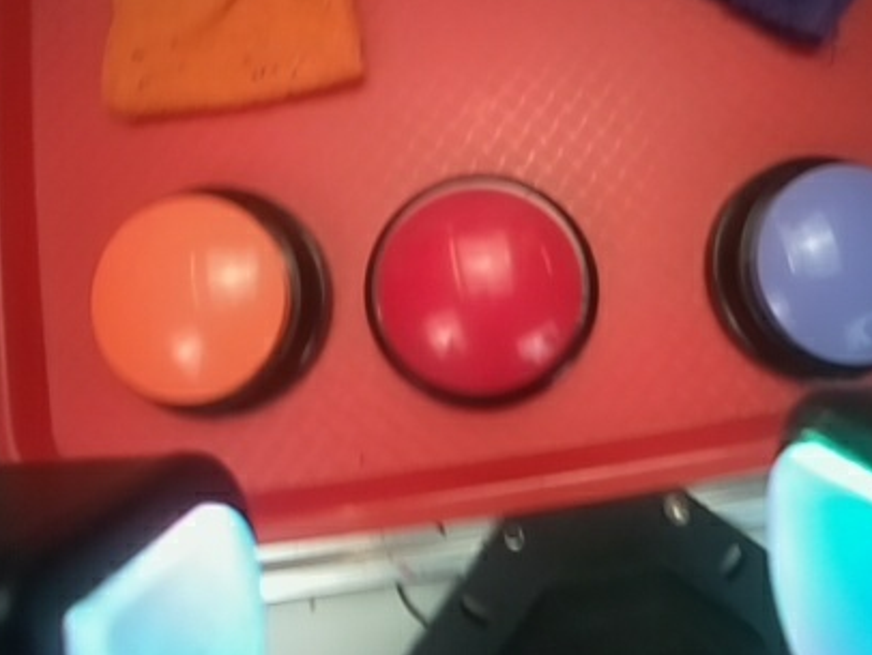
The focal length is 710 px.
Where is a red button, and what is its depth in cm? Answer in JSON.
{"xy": [482, 271], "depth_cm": 24.7}
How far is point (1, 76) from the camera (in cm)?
27.5
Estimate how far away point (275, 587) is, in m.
0.26
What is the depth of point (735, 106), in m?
0.29
